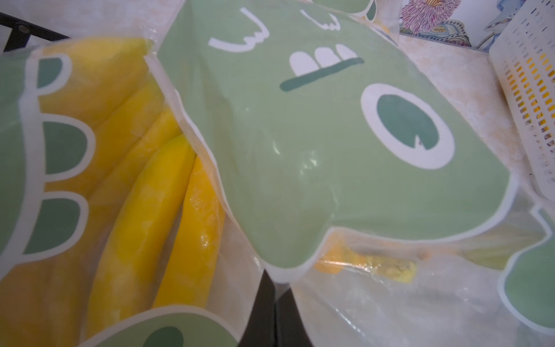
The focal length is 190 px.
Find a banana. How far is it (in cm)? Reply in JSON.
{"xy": [186, 283], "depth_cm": 13.1}
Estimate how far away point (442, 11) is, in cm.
34.3
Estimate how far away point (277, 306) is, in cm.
7.0
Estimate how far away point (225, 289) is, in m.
0.163
